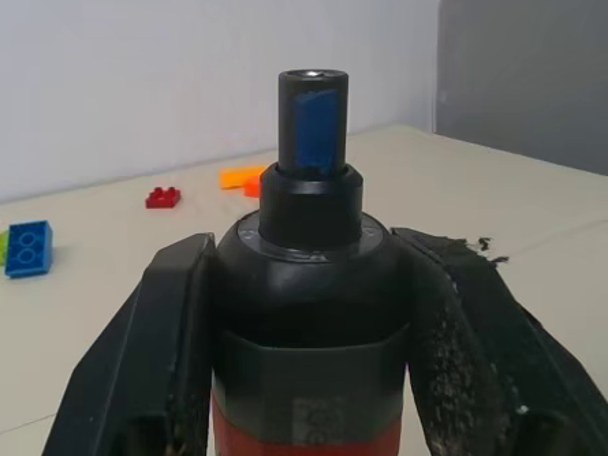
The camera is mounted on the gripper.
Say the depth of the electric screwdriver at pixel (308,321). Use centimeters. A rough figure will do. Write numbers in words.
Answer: eight centimetres
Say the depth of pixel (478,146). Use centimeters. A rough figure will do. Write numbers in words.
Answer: seventy-one centimetres
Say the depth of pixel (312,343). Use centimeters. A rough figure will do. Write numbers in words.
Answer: eight centimetres
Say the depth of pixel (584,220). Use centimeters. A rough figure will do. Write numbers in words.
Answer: forty-eight centimetres
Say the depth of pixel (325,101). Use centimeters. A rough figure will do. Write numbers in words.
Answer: eight centimetres
